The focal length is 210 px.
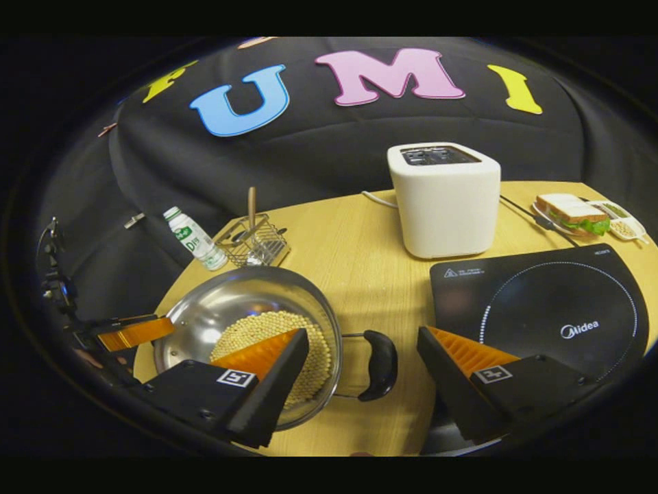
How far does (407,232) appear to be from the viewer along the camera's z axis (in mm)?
260

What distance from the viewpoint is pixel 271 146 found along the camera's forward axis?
0.60 meters

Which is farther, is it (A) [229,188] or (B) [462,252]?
(A) [229,188]

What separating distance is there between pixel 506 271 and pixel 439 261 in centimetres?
11.4

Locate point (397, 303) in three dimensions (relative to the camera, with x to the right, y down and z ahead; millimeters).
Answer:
(83, 78, 236)

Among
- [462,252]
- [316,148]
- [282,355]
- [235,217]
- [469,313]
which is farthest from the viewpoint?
[235,217]

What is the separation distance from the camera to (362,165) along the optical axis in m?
0.60

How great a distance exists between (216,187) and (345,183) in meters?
0.53

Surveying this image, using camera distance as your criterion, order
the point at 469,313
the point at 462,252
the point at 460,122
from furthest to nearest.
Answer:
the point at 460,122 → the point at 462,252 → the point at 469,313

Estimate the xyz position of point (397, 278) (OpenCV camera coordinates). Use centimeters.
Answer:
(9.4, 4.8, 27.1)

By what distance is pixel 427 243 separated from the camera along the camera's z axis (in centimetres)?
24.6

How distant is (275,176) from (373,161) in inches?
13.43

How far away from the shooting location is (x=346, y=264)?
0.34m

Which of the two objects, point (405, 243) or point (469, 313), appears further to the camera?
point (405, 243)

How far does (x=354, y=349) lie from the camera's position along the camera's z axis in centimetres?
20.0

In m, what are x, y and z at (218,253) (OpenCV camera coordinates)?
(-0.297, 0.012, 0.489)

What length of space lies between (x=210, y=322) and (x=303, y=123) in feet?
2.05

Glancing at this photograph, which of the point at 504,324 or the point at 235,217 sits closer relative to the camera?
the point at 504,324

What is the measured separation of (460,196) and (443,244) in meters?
0.08

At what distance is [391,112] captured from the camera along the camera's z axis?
16.96 inches

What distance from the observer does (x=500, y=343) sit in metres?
0.10

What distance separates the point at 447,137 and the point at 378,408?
0.69m

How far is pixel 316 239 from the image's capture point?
0.43m
